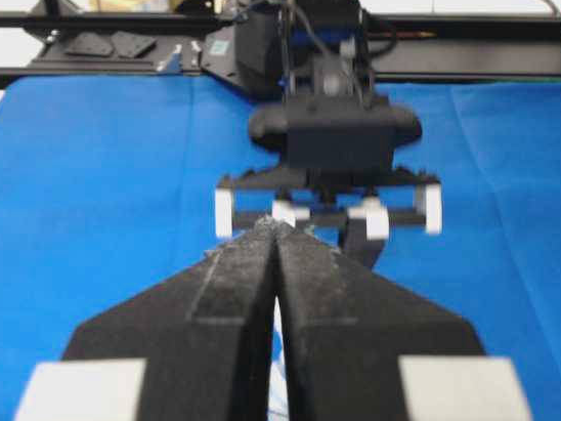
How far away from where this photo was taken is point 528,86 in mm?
768

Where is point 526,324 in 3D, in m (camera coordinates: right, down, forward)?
(0.182, 0.084, 0.494)

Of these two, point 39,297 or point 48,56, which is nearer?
point 39,297

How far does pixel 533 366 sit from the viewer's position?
18.24 inches

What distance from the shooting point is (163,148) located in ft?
2.179

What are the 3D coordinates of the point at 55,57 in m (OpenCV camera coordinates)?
(-0.277, -0.188, 0.820)

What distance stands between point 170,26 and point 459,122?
0.405 metres

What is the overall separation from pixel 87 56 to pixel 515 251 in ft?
1.831

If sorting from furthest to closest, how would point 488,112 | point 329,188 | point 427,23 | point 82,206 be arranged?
point 427,23 > point 488,112 > point 82,206 > point 329,188

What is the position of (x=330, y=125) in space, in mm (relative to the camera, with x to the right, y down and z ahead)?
(29, -49, 383)

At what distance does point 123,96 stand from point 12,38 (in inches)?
11.06

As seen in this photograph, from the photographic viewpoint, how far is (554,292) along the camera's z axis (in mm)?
519

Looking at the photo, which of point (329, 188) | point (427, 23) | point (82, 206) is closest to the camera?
point (329, 188)

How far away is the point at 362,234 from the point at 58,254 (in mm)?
261

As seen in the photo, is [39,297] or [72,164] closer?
[39,297]

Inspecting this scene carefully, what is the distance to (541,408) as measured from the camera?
43.6 cm

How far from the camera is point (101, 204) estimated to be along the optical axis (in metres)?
0.594

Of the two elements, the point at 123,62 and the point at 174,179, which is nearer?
the point at 174,179

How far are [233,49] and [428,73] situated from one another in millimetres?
235

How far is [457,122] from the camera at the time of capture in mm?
714

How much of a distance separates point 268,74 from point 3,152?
0.289 meters

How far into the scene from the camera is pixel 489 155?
2.184 ft

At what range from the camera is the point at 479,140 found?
2.250ft
